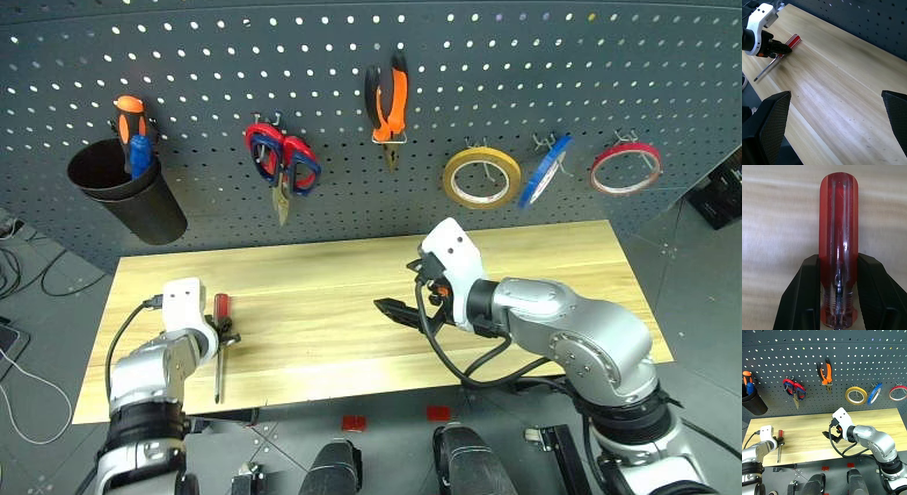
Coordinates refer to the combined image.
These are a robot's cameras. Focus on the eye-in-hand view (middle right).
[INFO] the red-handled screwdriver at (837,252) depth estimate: 8.9 cm
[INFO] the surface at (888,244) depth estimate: 11.0 cm
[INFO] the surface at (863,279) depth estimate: 8.2 cm
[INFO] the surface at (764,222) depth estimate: 11.4 cm
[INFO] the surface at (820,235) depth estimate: 9.6 cm
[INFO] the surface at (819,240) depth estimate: 9.6 cm
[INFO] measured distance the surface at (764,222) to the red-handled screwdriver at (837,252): 5.9 cm
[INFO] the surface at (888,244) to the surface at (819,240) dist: 4.9 cm
